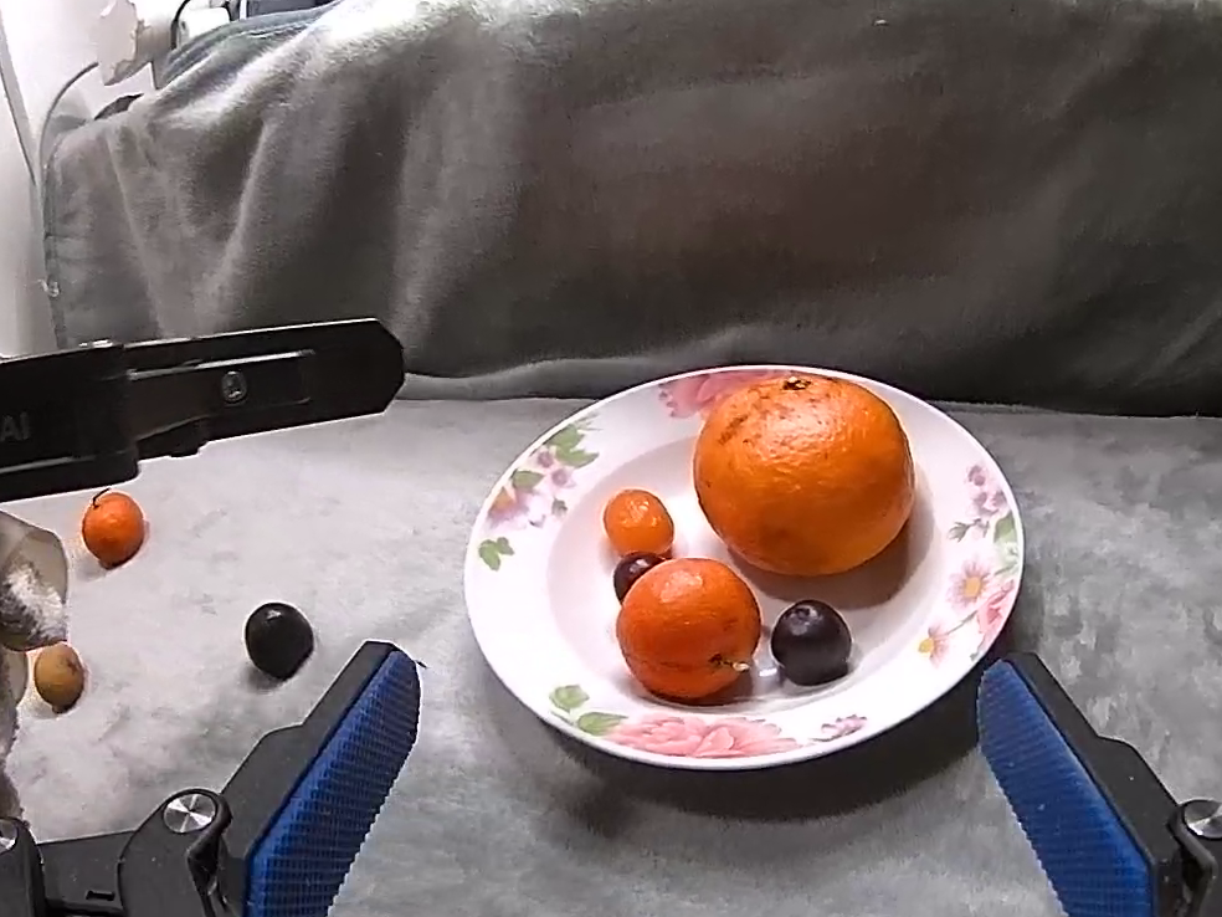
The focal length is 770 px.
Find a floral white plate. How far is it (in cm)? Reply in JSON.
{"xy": [987, 572], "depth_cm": 21.6}
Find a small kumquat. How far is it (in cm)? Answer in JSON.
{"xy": [636, 522], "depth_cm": 26.1}
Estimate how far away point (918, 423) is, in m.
0.273
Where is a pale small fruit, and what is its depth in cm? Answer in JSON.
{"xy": [58, 677], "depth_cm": 22.8}
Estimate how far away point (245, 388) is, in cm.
11.3
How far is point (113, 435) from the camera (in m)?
0.081
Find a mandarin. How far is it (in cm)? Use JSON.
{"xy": [689, 611], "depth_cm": 20.4}
